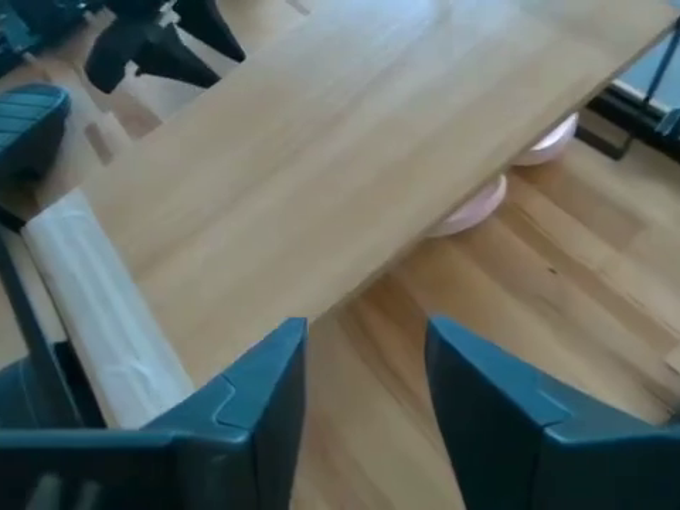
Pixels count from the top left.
Pixel <411, 475> is how far from the camera? Use a full sentence.
In camera coordinates, pixel <411, 475> has a depth of 32.8 centimetres.
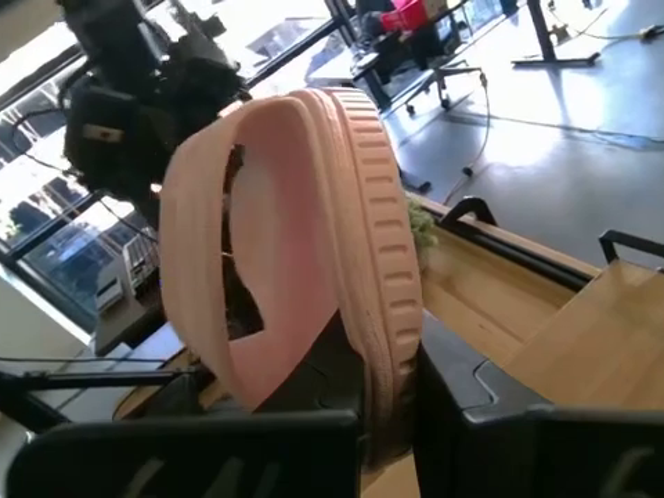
Pixel <555, 56> is how far from the camera? Use a full sentence.
In camera coordinates, pixel <555, 56> has a depth of 300.1 centimetres.
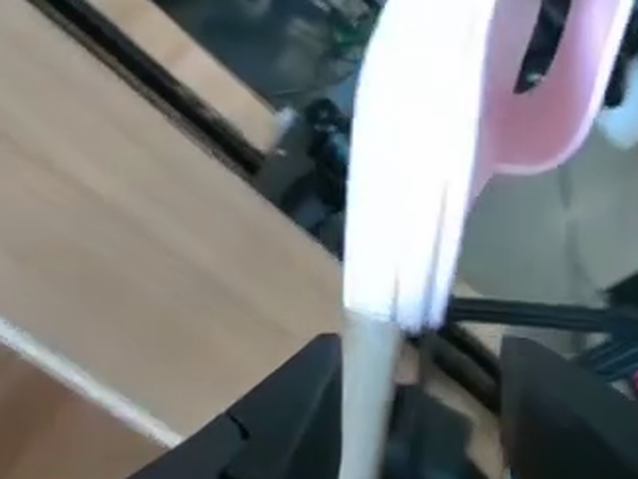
Pixel <158, 336> is how far from the camera? Use a full sentence.
In camera coordinates, pixel <158, 336> has a depth of 35.2 centimetres.
